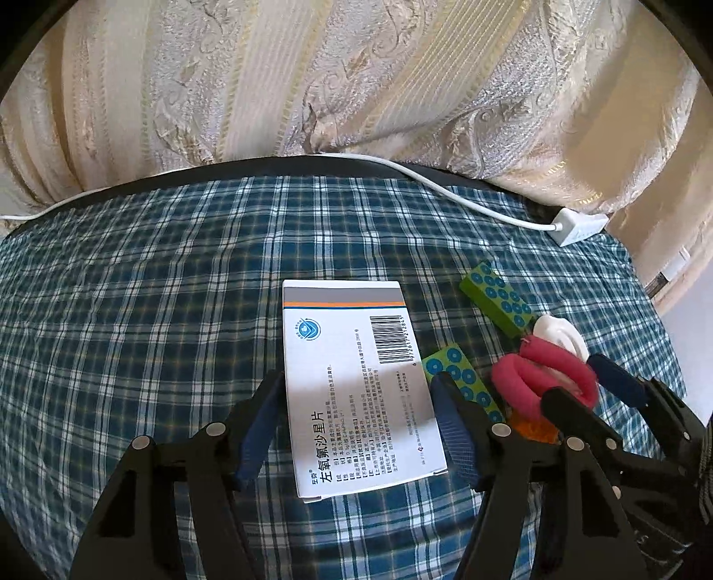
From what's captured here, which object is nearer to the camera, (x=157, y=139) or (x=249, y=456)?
(x=249, y=456)

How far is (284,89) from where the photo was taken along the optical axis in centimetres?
20.0

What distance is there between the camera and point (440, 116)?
0.217 meters

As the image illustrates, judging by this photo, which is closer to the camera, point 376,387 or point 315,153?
point 376,387

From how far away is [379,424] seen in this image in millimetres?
105

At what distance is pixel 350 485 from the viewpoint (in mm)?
90

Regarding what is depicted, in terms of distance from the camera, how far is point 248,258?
18.8 cm

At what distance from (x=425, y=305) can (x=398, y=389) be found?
0.284 feet

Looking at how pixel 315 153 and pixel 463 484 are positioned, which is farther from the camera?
pixel 315 153

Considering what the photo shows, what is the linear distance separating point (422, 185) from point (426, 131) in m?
0.064

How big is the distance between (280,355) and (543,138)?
40.9 centimetres

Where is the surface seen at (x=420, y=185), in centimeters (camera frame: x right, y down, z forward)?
(7.0, -13.1, 28.3)

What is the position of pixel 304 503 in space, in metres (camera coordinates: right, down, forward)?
(-0.026, 0.098, 0.107)

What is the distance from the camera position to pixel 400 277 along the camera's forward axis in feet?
0.655

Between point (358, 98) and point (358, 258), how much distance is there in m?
0.171

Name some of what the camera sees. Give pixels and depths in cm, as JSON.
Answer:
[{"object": "white medicine box", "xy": [348, 357], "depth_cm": 11.9}, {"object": "blue plaid cloth", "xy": [156, 290], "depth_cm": 16.1}]

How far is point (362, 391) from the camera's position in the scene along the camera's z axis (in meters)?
0.112

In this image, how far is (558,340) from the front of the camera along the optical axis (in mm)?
162
